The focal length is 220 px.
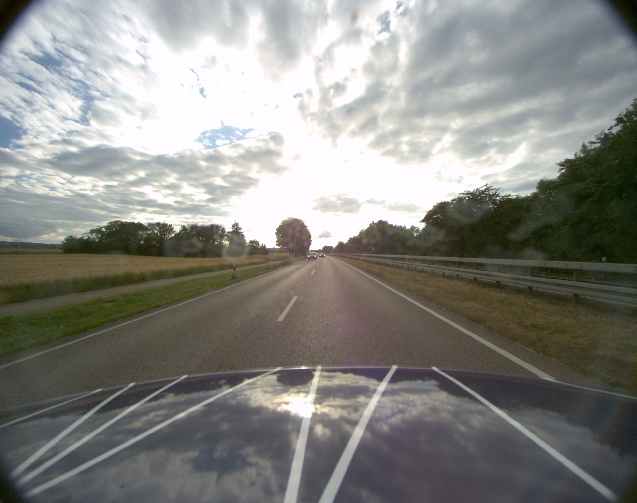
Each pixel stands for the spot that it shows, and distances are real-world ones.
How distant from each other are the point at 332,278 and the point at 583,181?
17334mm

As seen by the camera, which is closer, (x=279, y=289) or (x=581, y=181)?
(x=279, y=289)

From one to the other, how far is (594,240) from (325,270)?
1991 centimetres

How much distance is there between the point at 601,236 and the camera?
15.1 m

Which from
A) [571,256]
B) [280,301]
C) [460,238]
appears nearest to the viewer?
[280,301]

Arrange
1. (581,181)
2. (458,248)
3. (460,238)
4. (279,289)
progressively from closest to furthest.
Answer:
(279,289)
(581,181)
(460,238)
(458,248)

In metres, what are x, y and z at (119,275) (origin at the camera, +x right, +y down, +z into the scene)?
(-14.14, 1.49, 15.82)

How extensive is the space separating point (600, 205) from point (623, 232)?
428 cm

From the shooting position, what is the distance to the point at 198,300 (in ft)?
27.6

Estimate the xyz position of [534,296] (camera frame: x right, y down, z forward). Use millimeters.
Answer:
(7070, 1396, 7350)

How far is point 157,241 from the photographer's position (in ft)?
193

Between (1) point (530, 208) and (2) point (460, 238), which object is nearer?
(2) point (460, 238)

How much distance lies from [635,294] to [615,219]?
13456 mm

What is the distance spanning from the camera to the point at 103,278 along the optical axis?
1485 cm

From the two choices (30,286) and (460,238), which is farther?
(460,238)

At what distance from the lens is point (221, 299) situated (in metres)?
8.56

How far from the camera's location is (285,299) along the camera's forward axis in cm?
812

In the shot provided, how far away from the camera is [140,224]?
2274 inches

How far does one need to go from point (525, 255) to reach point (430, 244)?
21913mm

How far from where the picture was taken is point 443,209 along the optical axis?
34.8 meters

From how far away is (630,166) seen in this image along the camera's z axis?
11948mm

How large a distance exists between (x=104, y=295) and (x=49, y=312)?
3956 mm

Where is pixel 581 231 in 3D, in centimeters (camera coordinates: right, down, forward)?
(1937, -167, 1658)
